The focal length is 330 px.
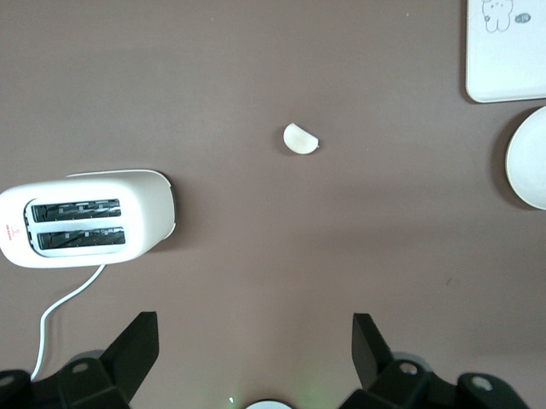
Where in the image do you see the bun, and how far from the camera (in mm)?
(300, 140), 592 mm

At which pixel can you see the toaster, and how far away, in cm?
(86, 217), 48.1 cm

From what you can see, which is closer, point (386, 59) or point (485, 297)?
point (386, 59)

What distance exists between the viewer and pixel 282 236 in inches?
25.41

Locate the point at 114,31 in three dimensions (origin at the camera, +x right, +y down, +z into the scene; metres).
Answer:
(-0.284, -0.313, 0.578)

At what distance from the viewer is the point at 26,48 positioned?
1.904ft

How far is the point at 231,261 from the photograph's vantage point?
0.652 meters

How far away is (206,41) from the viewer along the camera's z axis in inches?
22.97

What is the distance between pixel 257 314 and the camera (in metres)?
0.672

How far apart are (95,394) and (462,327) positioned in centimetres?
76.8

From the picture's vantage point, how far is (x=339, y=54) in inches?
23.28

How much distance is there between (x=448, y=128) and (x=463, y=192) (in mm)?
128

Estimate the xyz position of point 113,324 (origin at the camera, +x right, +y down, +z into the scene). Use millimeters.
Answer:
(-330, 237, 670)

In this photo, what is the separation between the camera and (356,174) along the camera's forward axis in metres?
0.628

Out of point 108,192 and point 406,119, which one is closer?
point 108,192

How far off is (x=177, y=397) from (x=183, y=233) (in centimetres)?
36.2

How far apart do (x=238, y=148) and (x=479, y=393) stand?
0.563 metres

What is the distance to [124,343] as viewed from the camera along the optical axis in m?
0.120

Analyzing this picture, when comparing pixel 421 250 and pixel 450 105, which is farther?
pixel 421 250
